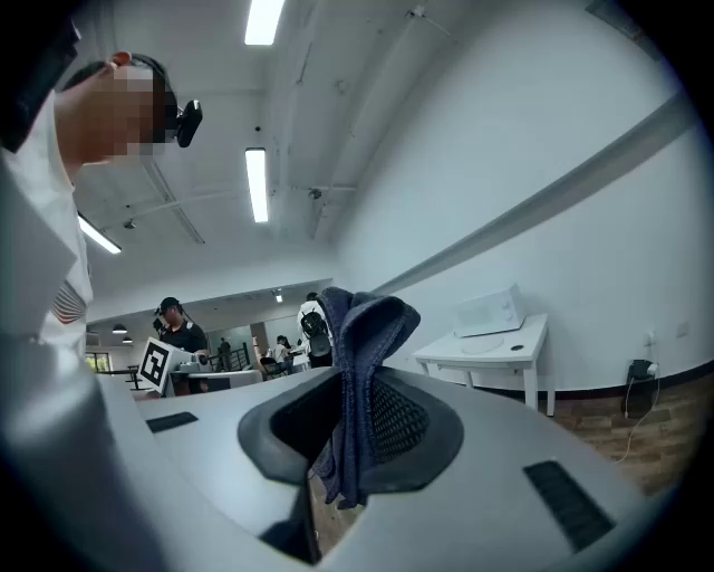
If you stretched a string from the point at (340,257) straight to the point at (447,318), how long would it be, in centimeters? roughly 252.3 cm
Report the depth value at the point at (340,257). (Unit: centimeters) It's 361.3 cm away.
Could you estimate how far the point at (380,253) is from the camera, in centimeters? Approximately 234.2 cm.
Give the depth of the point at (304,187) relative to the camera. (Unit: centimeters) That's 244.0 cm.
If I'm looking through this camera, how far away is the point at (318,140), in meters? Its depth is about 1.795 m.
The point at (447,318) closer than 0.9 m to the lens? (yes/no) no
